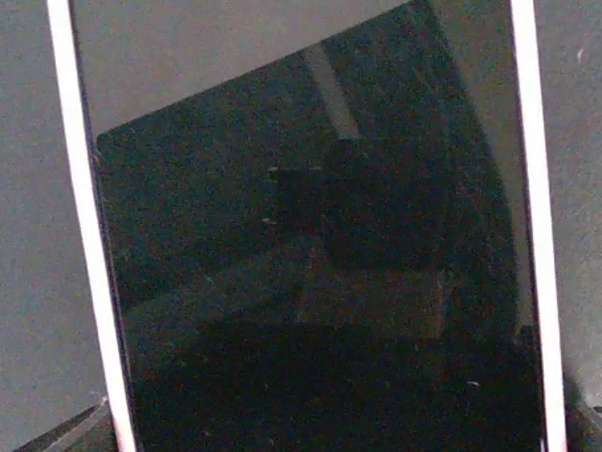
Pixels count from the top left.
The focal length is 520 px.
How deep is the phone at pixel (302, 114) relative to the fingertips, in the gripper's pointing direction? 0.020m
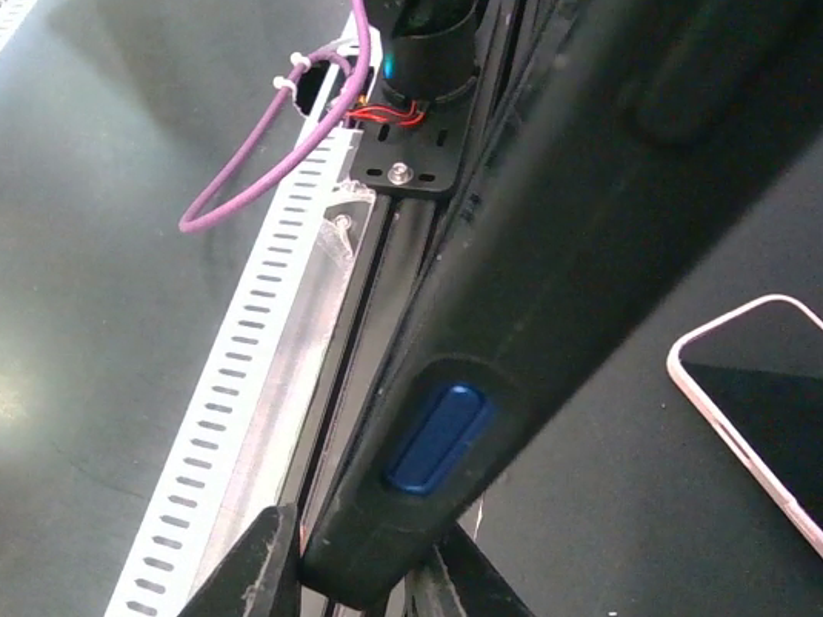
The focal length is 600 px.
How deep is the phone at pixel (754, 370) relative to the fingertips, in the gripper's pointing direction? 0.187m
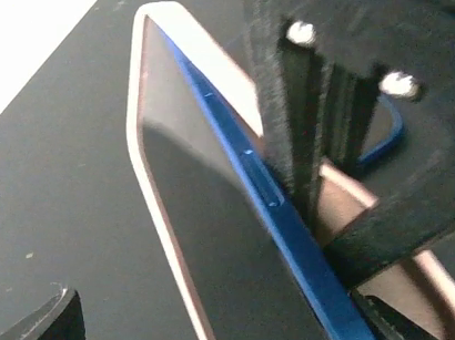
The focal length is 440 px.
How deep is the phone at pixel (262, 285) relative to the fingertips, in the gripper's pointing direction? 0.021m
